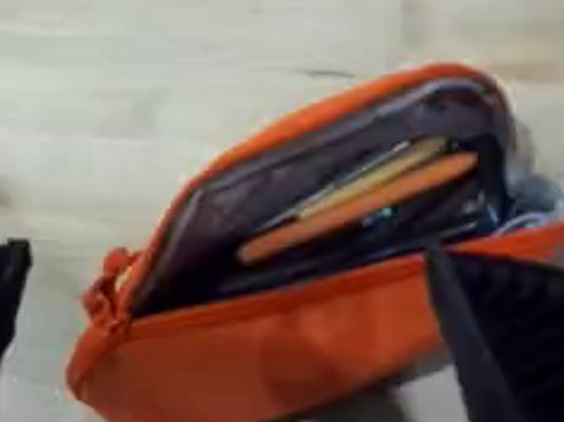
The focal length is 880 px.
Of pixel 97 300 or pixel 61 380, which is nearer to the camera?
pixel 97 300

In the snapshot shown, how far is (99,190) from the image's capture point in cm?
48.1

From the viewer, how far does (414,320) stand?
0.35 metres

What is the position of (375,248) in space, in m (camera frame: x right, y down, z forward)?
(0.040, 0.016, 0.386)

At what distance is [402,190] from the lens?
0.39 m

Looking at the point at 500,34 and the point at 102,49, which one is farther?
the point at 102,49

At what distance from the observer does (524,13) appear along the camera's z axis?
436 millimetres

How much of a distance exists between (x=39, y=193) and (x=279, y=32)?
163 mm

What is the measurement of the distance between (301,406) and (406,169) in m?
0.11

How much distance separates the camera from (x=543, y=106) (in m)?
0.42

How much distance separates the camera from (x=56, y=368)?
462mm

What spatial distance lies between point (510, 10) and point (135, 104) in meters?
0.20

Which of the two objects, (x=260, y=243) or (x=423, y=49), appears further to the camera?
(x=423, y=49)

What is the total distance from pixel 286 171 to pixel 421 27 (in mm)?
136

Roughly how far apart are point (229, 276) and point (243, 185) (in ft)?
0.15

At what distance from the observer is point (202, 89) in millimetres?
478

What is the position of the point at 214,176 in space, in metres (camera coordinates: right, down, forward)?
(-0.028, -0.014, 0.354)

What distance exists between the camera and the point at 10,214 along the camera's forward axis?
19.44 inches

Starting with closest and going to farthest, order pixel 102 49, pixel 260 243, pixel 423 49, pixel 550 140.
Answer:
pixel 260 243 < pixel 550 140 < pixel 423 49 < pixel 102 49

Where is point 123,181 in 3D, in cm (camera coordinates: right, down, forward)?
(-8.8, -1.7, 47.8)

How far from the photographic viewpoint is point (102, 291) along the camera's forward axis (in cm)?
35.7

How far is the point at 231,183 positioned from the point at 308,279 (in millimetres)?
57

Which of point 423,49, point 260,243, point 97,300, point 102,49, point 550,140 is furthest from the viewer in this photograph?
point 102,49
